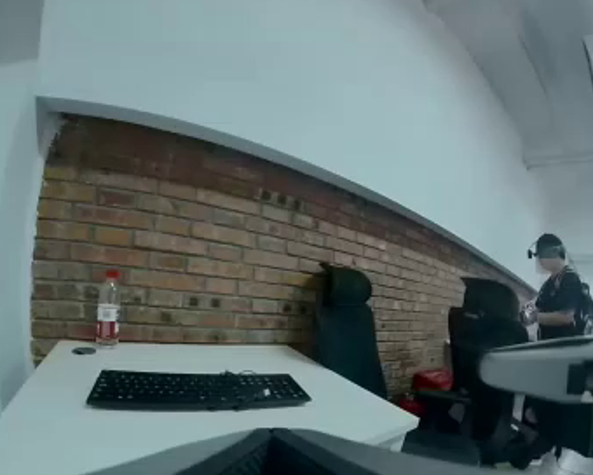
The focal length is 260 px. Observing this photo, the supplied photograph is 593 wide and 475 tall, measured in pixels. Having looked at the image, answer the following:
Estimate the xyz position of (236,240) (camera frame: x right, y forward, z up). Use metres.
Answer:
(-0.206, 0.905, -0.005)

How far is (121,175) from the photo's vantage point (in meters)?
0.72

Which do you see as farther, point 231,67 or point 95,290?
point 231,67

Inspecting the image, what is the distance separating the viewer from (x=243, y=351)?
0.80 m

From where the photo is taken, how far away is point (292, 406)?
466 millimetres

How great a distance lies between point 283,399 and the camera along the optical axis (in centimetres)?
46.4

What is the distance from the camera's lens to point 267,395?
46.1 cm

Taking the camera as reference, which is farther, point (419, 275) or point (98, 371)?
point (419, 275)

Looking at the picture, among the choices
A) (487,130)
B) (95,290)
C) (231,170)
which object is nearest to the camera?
(95,290)

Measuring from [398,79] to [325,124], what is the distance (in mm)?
629

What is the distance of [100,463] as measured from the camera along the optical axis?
0.642ft

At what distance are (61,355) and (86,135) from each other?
25.25 inches

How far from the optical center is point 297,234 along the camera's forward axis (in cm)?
104.4

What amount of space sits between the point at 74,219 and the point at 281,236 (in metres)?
0.70

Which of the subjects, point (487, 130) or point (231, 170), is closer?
point (231, 170)

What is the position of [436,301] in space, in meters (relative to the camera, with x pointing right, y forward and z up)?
(0.935, 1.628, -0.383)

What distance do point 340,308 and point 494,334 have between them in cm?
70.1

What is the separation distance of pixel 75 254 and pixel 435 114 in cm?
179.2

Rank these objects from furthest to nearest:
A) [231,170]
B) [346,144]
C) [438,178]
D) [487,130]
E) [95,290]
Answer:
[487,130], [438,178], [346,144], [231,170], [95,290]

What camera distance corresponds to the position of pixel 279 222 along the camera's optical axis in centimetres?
100.7

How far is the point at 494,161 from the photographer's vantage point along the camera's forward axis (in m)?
2.00

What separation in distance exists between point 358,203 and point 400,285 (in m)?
0.52

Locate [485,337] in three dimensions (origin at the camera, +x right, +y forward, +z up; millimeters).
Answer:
(834, 976, -388)
